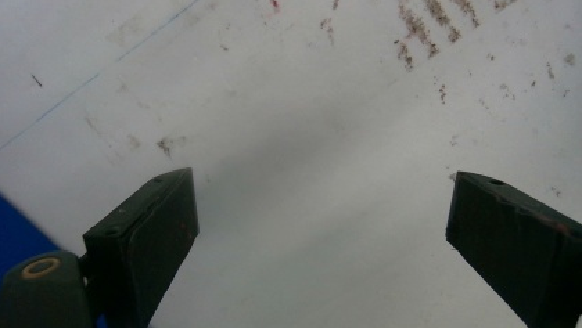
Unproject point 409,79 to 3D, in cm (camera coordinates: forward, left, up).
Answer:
(14.5, -5.7, 4.1)

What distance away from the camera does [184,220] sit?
93 mm

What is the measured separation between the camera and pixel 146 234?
6.9cm

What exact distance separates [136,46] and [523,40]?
18.0cm

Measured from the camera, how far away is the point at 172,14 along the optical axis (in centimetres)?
12.6

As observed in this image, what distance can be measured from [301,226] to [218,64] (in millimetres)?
91

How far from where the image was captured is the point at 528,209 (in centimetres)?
6.7

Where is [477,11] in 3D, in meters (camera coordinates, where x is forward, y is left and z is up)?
(0.139, -0.087, 0.071)

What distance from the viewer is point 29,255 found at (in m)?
0.14

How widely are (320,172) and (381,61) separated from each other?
0.06m

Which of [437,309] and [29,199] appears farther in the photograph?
[437,309]

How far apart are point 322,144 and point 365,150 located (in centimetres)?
2.2

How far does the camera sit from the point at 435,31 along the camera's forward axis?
0.14m

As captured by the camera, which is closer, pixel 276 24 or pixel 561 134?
pixel 276 24

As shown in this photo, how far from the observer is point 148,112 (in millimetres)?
137

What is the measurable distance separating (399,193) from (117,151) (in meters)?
0.14

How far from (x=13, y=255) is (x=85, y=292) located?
11.6 centimetres

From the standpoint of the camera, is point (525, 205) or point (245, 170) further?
point (245, 170)

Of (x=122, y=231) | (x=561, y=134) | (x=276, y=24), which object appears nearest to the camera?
(x=122, y=231)

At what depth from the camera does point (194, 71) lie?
13.4 centimetres

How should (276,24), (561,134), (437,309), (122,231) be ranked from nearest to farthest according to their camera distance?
(122,231) < (276,24) < (561,134) < (437,309)

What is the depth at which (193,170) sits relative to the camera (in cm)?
14.8

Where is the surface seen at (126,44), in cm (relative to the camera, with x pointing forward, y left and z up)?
(12.8, 7.0, 5.1)
